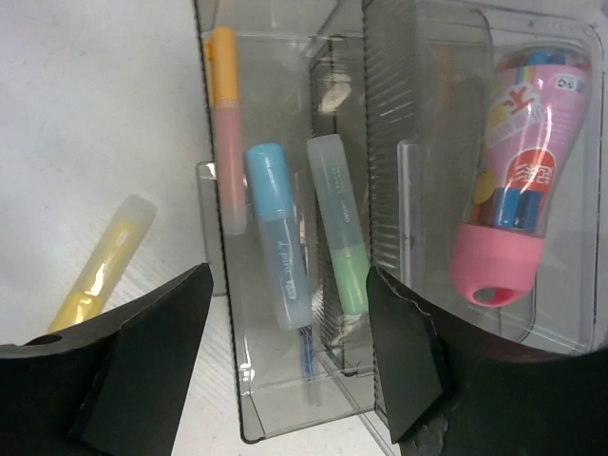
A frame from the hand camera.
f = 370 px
Q1. If a perception system reported the pink marker pack at (x=518, y=170)'s side relative to the gripper in the camera view with left and right swapped by a bug, which side would it report, left or right?
A1. left

Q2. If the robot was trying to centre the pink marker pack at (x=518, y=170), did its aim overshoot to the left?
A2. yes

